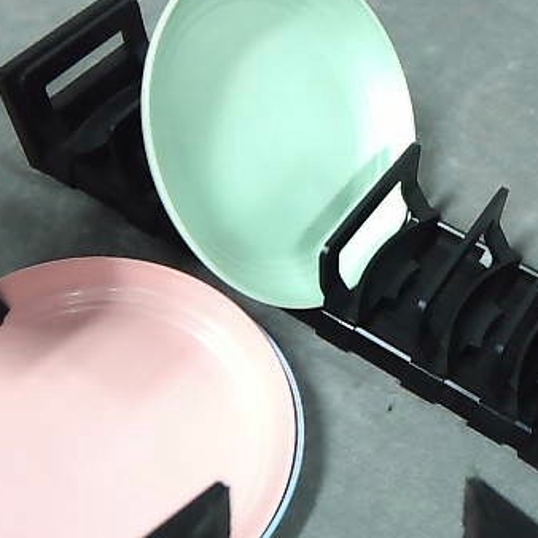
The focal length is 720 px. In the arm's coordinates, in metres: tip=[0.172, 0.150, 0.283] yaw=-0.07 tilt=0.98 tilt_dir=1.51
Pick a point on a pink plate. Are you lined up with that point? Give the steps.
Pink plate: at (78, 430)
Going straight down, the gripper lands: below the image
Error right in the image ≈ -0.150 m
Error up in the image ≈ 0.137 m
Image right, in the arm's axes = (cos(yaw), sin(yaw)) = (cos(-0.07), sin(-0.07)) = (0.998, -0.070)
Image up, in the arm's axes = (-sin(yaw), cos(yaw)) = (0.070, 0.998)
Move = error right × image right + error up × image up = -0.150 × (0.998, -0.070) + 0.137 × (0.070, 0.998) = (-0.140, 0.147) m
New position = tip + move = (0.172, 0.150) + (-0.140, 0.147) = (0.032, 0.297) m
Length of the move = √((-0.140)² + 0.147²) = 0.203 m
Lined up (within 0.02 m)? 0.203 ≥ 0.02, so no
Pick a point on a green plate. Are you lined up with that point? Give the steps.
Green plate: at (261, 128)
Going straight down, the gripper lands: below the image
Error right in the image ≈ -0.054 m
Error up in the image ≈ 0.302 m
Image right, in the arm's axes = (cos(yaw), sin(yaw)) = (cos(-0.07), sin(-0.07)) = (0.998, -0.070)
Image up, in the arm's axes = (-sin(yaw), cos(yaw)) = (0.070, 0.998)
Move = error right × image right + error up × image up = -0.054 × (0.998, -0.070) + 0.302 × (0.070, 0.998) = (-0.033, 0.305) m
New position = tip + move = (0.172, 0.150) + (-0.033, 0.305) = (0.139, 0.455) m
Length of the move = √((-0.033)² + 0.305²) = 0.307 m
Lined up (within 0.02 m)? 0.307 ≥ 0.02, so no
